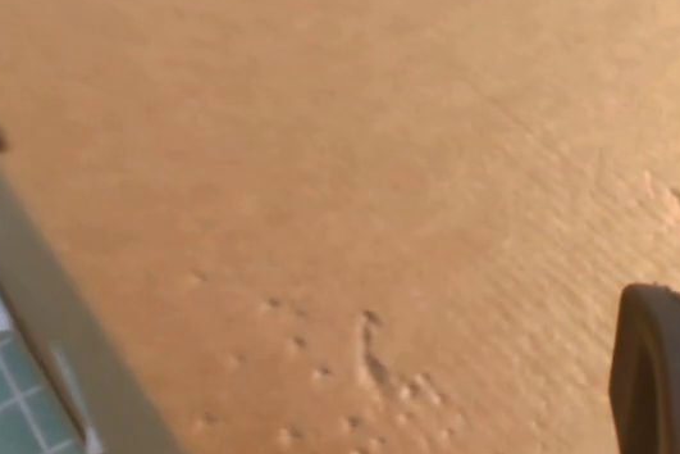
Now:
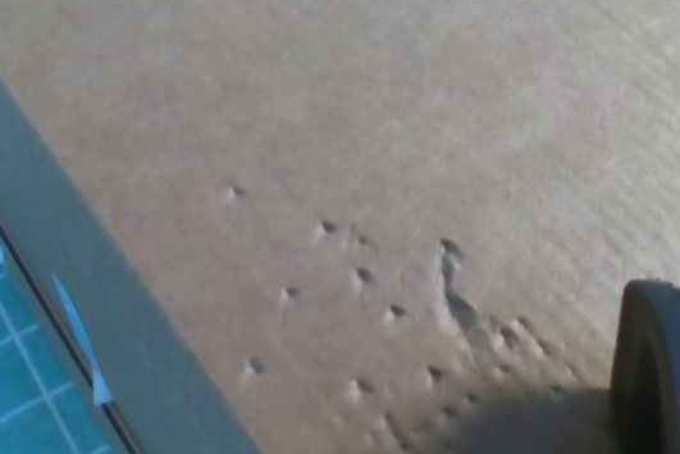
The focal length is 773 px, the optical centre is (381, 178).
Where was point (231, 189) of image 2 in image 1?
[194, 275]
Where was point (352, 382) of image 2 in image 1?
[283, 430]
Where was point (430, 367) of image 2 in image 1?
[348, 416]
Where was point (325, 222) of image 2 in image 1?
[270, 300]
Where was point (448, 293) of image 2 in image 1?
[367, 355]
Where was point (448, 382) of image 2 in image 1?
[361, 428]
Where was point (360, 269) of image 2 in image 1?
[296, 338]
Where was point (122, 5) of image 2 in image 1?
[114, 124]
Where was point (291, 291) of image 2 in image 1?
[238, 357]
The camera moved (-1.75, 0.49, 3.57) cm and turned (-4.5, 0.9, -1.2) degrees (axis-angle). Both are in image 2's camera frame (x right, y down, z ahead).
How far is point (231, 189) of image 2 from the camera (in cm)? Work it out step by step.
Match in image 1: (194, 275)
Lens distortion: small
With the camera's turn undone = (194, 275) rotated by (4.5, -0.9, 1.2) degrees = (181, 210)
Shift in x = 181 − 231 = -50 px
Pixels from centre = 181 − 381 = -200 px
Depth = (focal length × move right − pixels from centre × move ahead) / shift = (773 × (-1.75) − (-200) × 3.57) / (-50) = (-1352.75 − (-714)) / (-50) = -638.75 / (-50) = 12.8 cm
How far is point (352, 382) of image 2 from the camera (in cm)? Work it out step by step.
Match in image 1: (283, 430)
Lens distortion: small
With the camera's turn undone = (283, 430) rotated by (4.5, -0.9, 1.2) degrees = (268, 363)
Shift in x = 268 − 352 = -84 px
Pixels from centre = 268 − 381 = -113 px
Depth = (focal length × move right − pixels from centre × move ahead) / shift = (773 × (-1.75) − (-113) × 3.57) / (-84) = (-1352.75 − (-403.41)) / (-84) = -949.34 / (-84) = 11.3 cm
